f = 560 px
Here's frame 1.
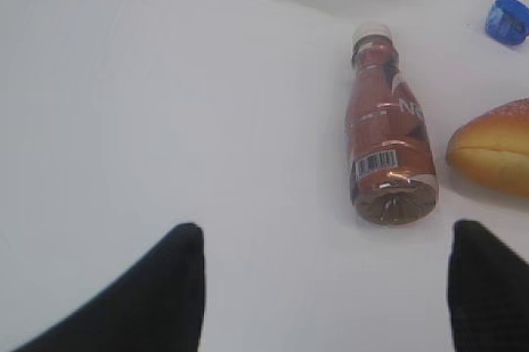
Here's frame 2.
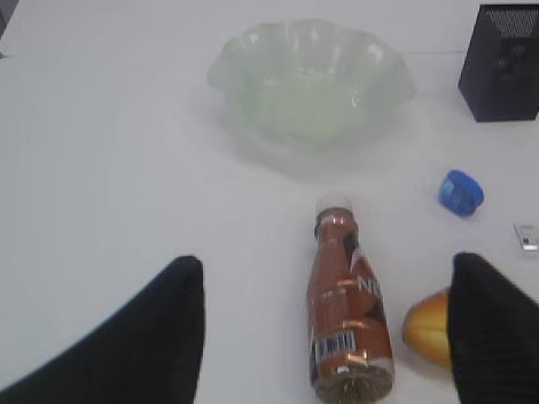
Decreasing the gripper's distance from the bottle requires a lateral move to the right.
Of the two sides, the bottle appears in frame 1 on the right.
